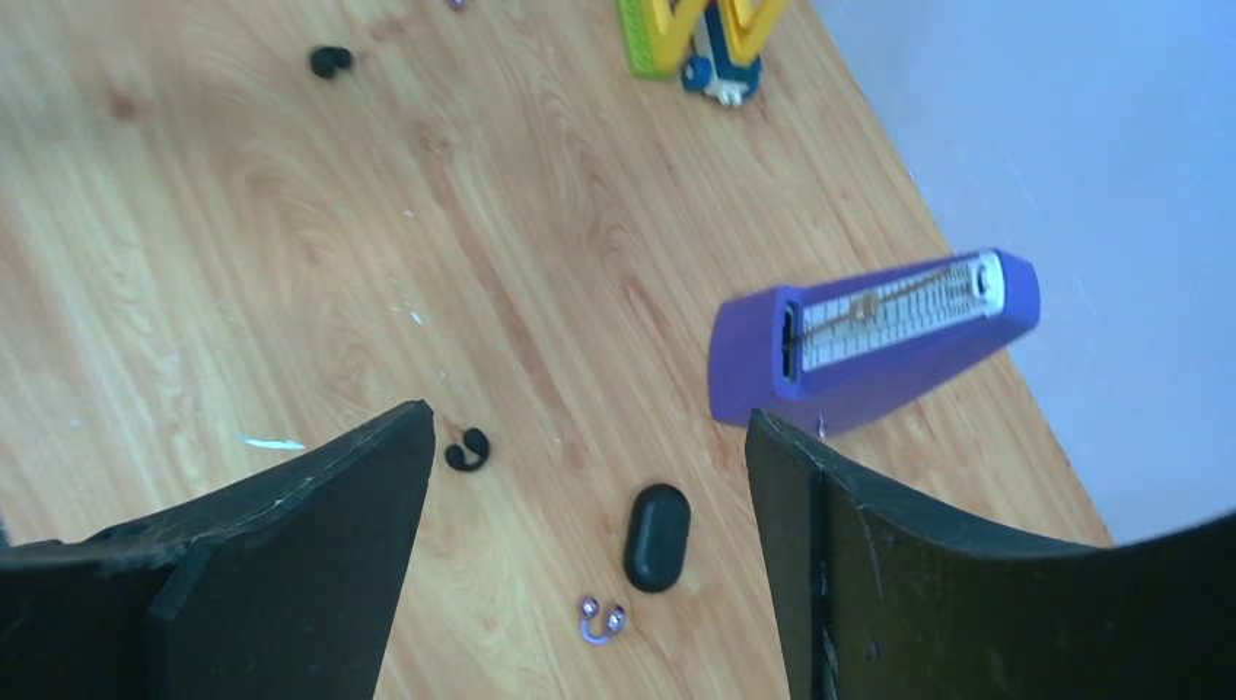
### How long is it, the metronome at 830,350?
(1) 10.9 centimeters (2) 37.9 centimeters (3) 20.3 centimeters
(3) 20.3 centimeters

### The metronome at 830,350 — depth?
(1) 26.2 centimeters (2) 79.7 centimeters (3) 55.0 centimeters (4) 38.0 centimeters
(4) 38.0 centimeters

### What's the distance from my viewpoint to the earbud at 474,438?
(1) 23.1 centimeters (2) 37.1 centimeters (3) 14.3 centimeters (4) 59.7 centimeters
(2) 37.1 centimeters

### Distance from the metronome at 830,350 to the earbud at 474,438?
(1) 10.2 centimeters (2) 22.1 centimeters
(2) 22.1 centimeters

